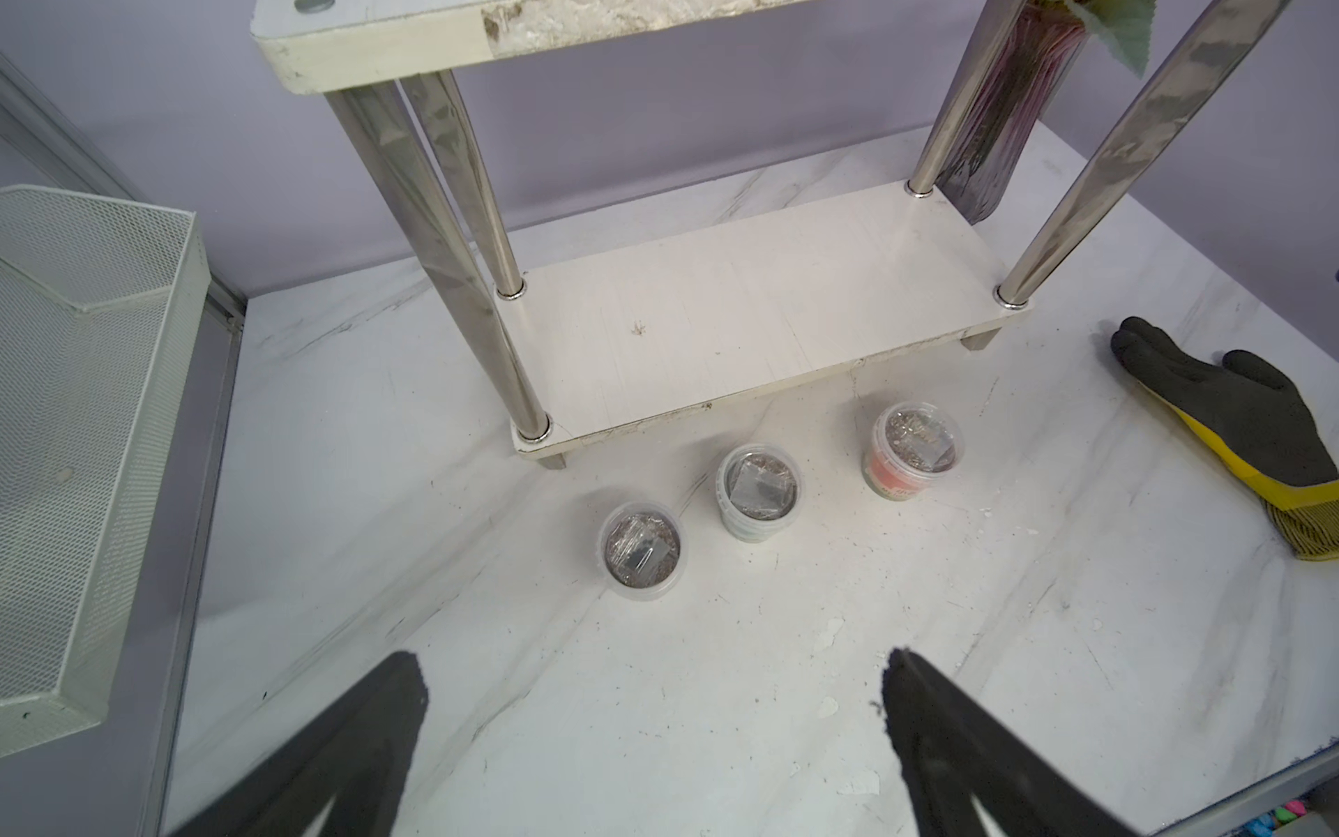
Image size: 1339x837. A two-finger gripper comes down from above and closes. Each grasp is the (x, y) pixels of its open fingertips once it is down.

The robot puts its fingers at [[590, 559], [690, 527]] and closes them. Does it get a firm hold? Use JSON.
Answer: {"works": true}

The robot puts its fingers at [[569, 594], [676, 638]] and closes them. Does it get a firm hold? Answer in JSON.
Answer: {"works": false, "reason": "slips"}

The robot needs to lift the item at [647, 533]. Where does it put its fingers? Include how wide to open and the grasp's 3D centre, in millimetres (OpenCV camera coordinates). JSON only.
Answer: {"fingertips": [[590, 572], [698, 541]], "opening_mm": 89, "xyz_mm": [-11, 109, 378]}

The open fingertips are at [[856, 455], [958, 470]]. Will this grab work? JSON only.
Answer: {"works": true}

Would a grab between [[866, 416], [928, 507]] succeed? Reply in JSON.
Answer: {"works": true}

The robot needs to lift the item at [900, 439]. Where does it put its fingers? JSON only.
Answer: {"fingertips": [[863, 421], [949, 492]]}

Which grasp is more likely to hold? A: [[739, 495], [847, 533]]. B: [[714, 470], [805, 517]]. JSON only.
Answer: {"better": "B", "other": "finger_hits_object"}

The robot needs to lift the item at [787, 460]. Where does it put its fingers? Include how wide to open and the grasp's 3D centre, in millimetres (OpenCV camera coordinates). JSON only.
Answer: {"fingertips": [[706, 478], [807, 524]], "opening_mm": 90, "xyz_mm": [82, 70, 398]}

